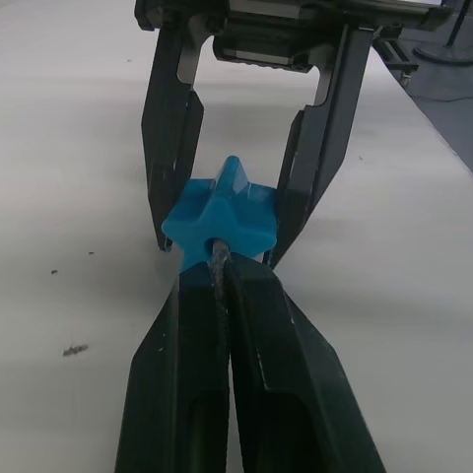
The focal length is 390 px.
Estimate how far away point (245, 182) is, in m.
0.121
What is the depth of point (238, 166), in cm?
11.8
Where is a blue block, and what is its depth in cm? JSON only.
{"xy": [225, 217], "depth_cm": 10.9}
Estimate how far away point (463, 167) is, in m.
0.195
